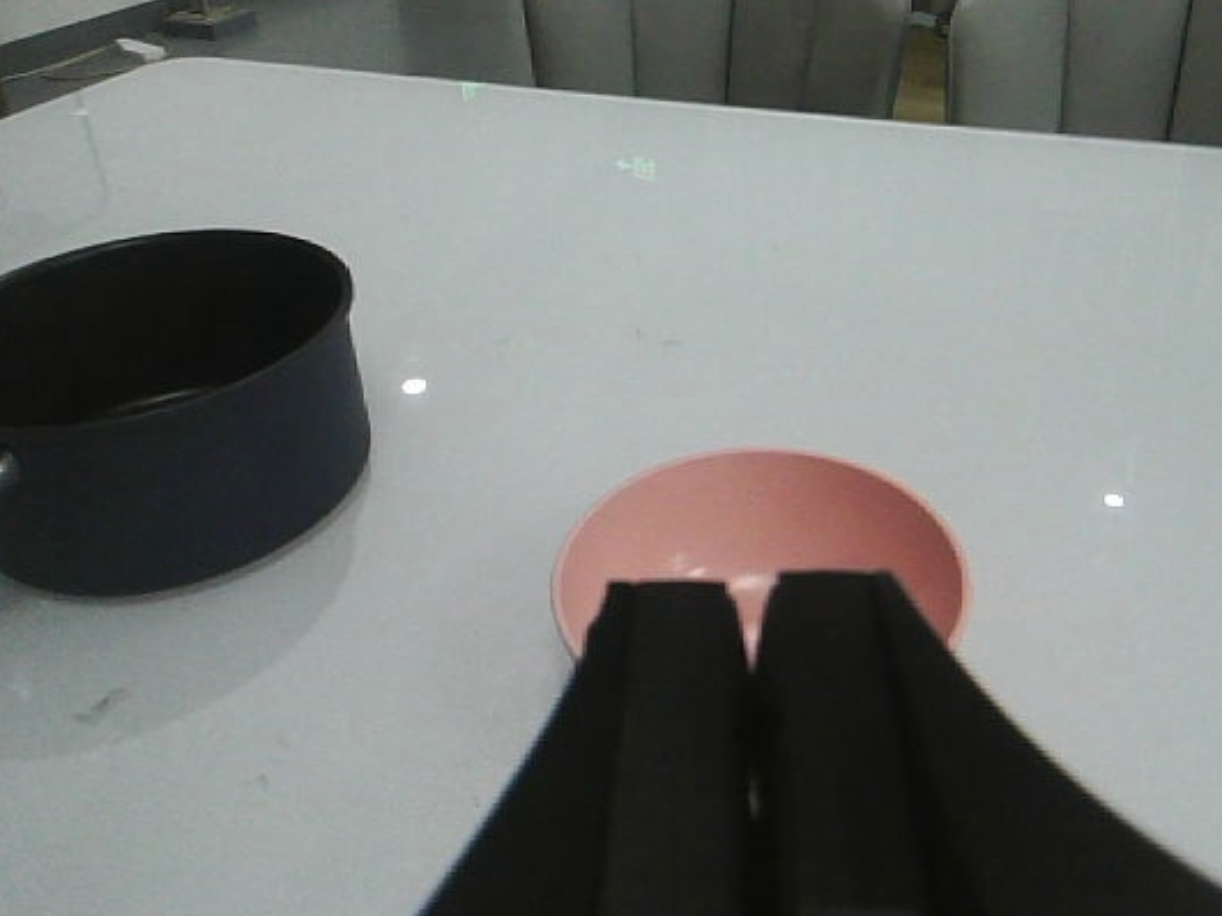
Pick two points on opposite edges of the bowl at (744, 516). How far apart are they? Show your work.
Real size ≈ 13.1 cm
Edges: (562, 552), (960, 552)
Size in pixels = 960 − 562 = 398 px
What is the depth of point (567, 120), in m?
0.94
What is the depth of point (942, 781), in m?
0.08
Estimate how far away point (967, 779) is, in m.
0.08
